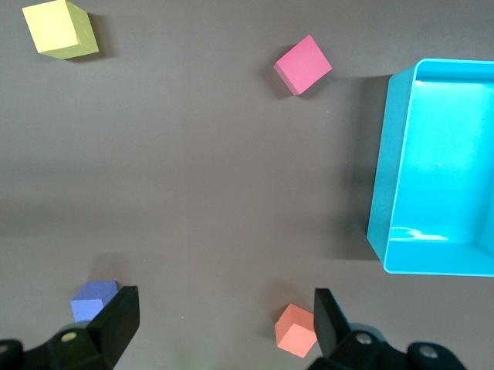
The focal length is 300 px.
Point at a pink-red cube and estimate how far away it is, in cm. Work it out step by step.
Location: (304, 65)
Endpoints: (290, 50), (315, 81)
Span in the image = sqrt((315 - 290)^2 + (81 - 50)^2) = 40 px
Actual span ≈ 5.8 cm
Distance from the camera = focal length * actual span / span in the image = 300 * 5.8 / 40 = 43.5 cm
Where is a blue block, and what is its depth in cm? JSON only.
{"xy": [95, 294], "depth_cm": 55.4}
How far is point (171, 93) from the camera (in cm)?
50.3
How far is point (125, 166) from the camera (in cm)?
53.6
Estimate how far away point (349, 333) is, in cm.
11.0
